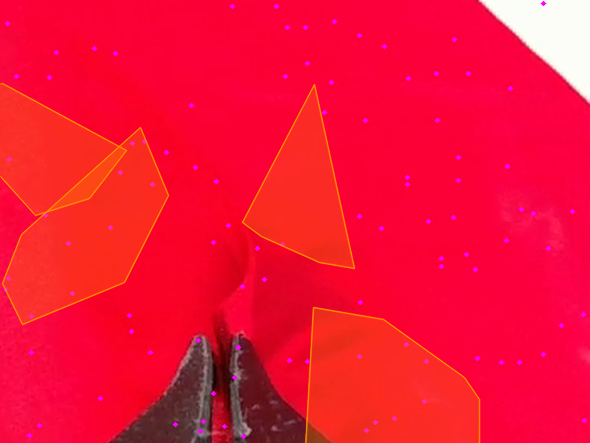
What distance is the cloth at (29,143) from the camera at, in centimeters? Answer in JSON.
{"result_cm": 21.4}

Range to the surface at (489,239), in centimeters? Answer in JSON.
{"result_cm": 27.7}

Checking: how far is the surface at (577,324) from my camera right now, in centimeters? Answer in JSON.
{"result_cm": 29.2}

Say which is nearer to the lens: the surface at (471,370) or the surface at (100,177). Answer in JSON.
{"result": "surface at (100,177)"}

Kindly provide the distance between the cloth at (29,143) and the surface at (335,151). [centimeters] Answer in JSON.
{"result_cm": 11.1}

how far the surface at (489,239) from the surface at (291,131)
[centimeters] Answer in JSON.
{"result_cm": 9.5}

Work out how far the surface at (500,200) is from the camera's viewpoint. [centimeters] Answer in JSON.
{"result_cm": 27.8}

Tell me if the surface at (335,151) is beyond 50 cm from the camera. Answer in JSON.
{"result": false}

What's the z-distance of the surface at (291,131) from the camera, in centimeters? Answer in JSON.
{"result_cm": 24.7}

